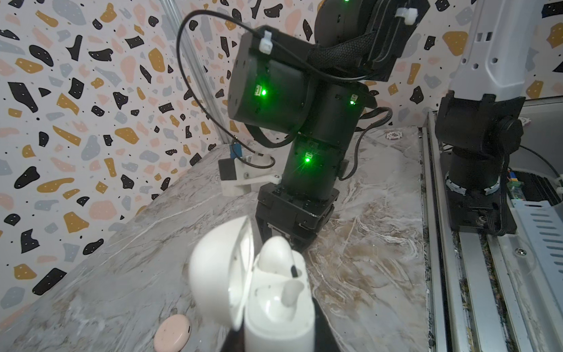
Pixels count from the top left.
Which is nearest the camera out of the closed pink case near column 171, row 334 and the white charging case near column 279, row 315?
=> The white charging case
